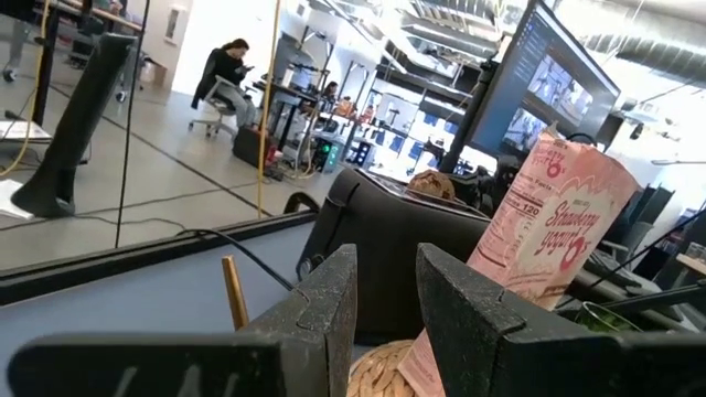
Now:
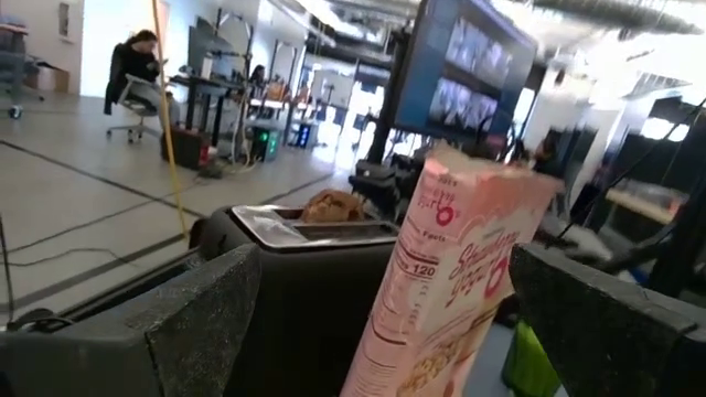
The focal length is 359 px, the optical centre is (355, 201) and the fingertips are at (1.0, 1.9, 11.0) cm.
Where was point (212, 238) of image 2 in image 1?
[344, 187]
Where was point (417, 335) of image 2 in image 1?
[513, 265]
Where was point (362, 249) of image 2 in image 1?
[456, 216]
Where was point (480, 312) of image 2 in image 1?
[553, 282]
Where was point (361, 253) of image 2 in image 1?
[455, 218]
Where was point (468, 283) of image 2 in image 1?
[552, 243]
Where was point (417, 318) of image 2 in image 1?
[518, 248]
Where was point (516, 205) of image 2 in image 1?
[603, 186]
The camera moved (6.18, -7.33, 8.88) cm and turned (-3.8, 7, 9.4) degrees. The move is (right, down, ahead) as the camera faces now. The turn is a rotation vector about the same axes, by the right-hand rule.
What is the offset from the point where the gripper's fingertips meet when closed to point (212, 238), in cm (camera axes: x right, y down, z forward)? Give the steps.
Same point in image 1: (344, 187)
Lens distortion: small
Corrected for the turn = (344, 187) rotated by (3.8, -7, -9.4) degrees = (296, 168)
Parallax in x = 296 - 212 = 84 px
Pixels from centre = 296 - 355 = -59 px
Depth = (focal length * move right - pixels from centre * move ahead) / parallax = (359 * 6.18 - (-59) * 8.88) / 84 = (2218.62 - (-523.92)) / 84 = 2742.54 / 84 = 32.6 cm
Right of the camera = (x - centre x) * depth / focal length = (212 - 355) * 32.6 / 359 = -13.0 cm
Down from the camera = (y - centre y) * depth / focal length = (238 - 201) * 32.6 / 359 = 3.4 cm
Offset = (right, down, depth) - fingertips = (-13.0, 3.4, 32.6) - (1.0, 1.9, 11.0) = (-14.0, 1.5, 21.6) cm
Between the fingers? no
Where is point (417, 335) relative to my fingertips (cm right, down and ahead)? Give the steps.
Same point in image 1: (513, 265)
Lens distortion: small
Corrected for the turn = (513, 265) rotated by (3.8, -7, -9.4) degrees = (468, 217)
Parallax in y = 217 - 335 = -118 px
Pixels from centre = 217 - 201 = 16 px
Depth = (focal length * move down - pixels from centre * move ahead) / parallax = (359 * (-7.33) - 16 * 8.88) / (-118) = (-2631.47 - 142.08) / (-118) = -2773.55 / (-118) = 23.5 cm
Right of the camera = (x - centre x) * depth / focal length = (417 - 355) * 23.5 / 359 = 4.1 cm
Down from the camera = (y - centre y) * depth / focal length = (335 - 201) * 23.5 / 359 = 8.8 cm
Offset = (right, down, depth) - fingertips = (4.1, 8.8, 23.5) - (1.0, 1.9, 11.0) = (3.1, 6.9, 12.5) cm
Between the fingers? no
